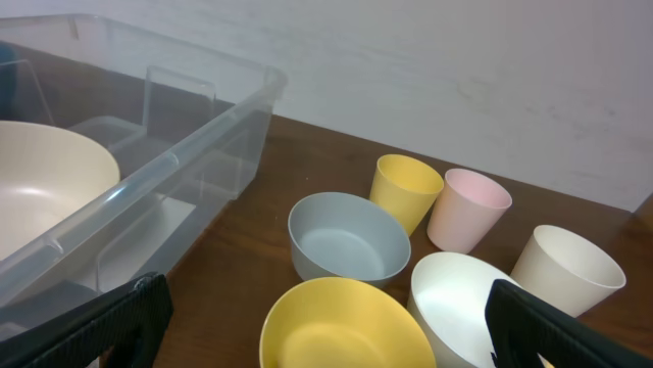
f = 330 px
<question>Euclidean distance, fingertips → the yellow bowl near column 339, row 325?
[a] 19 centimeters [b] 41 centimeters</question>
<answer>a</answer>
<question>With 14 centimeters more along my pointing direction, would I still be short of the pink cup near column 472, row 202?
[a] No [b] Yes</question>
<answer>b</answer>
<question>Can you tell me the distance from the gripper's fingers to the grey bowl near column 348, row 236?
[a] 40 centimeters [b] 19 centimeters [c] 28 centimeters</question>
<answer>c</answer>
<question>Is the yellow cup near column 406, row 170 inside 10 centimeters of the manipulator's finger tips?
[a] Yes [b] No</question>
<answer>b</answer>
